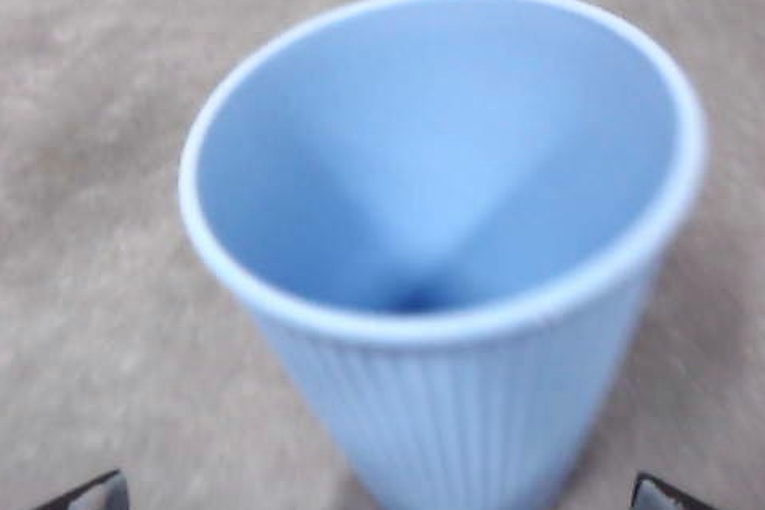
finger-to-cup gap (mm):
74
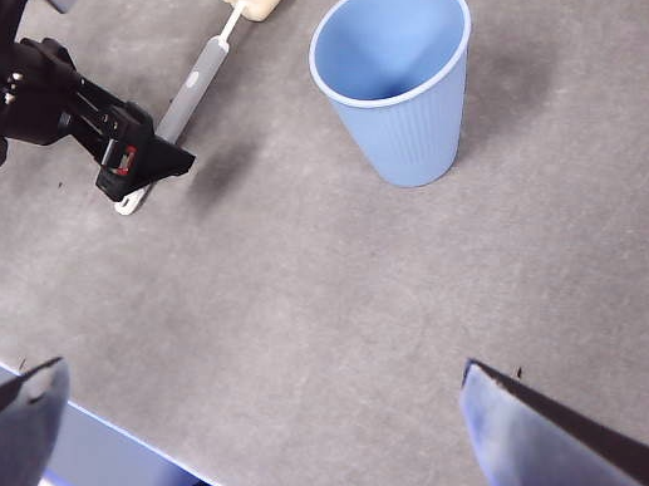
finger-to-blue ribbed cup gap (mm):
273
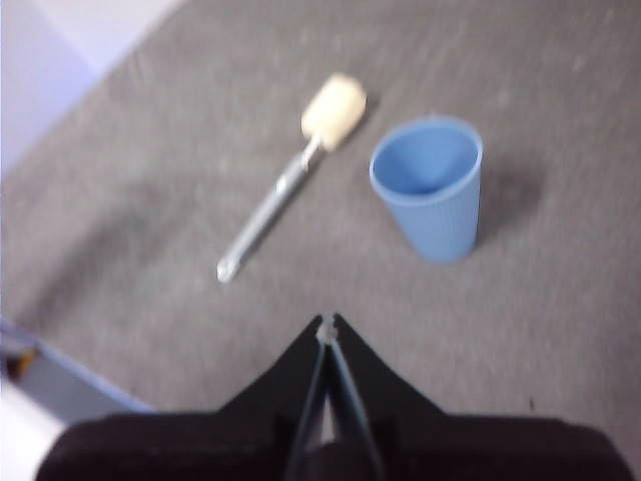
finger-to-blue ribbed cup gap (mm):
276
